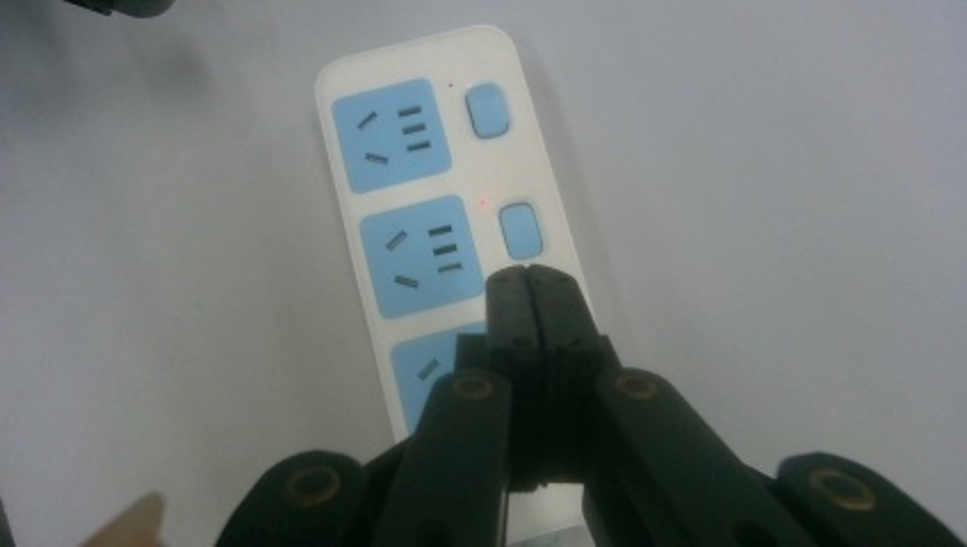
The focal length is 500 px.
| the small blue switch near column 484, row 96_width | 0.012 m |
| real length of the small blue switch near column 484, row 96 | 0.018 m |
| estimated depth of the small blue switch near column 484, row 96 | 0.165 m |
